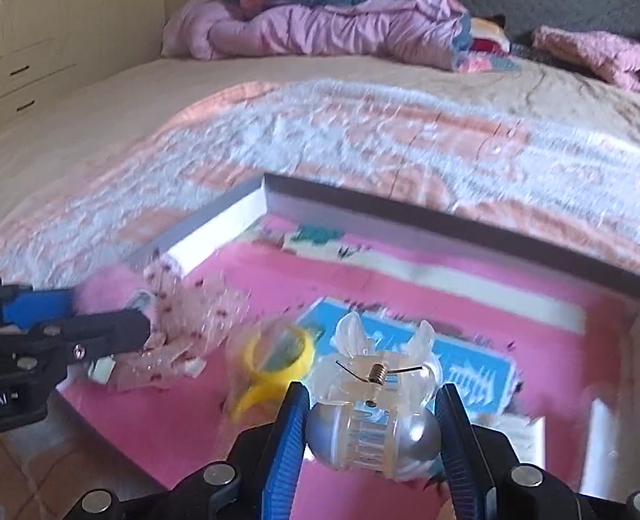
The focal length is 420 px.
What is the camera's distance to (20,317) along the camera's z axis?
15.3 cm

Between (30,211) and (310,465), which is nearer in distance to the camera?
(310,465)

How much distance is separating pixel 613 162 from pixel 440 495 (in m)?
0.532

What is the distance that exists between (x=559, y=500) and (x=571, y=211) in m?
0.369

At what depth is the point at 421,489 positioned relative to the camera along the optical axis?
150 millimetres

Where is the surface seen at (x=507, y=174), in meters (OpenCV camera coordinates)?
(0.201, -0.096, 0.415)

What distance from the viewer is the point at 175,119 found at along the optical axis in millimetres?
603

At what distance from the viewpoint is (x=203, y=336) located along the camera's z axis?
0.196m

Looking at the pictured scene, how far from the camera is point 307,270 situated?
0.918 ft

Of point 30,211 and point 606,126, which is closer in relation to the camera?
point 30,211

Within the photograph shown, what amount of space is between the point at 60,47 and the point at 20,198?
2.075 metres

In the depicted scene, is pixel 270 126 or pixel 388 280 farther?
pixel 270 126

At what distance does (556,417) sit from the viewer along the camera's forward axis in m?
0.171

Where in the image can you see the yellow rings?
[274,362]

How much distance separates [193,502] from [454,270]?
23.5 cm

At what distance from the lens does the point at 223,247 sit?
0.305 meters

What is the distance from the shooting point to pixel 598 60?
1081 mm

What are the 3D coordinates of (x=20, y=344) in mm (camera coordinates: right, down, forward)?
(-100, 25, 109)

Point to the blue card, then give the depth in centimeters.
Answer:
(477, 376), 19.5 centimeters
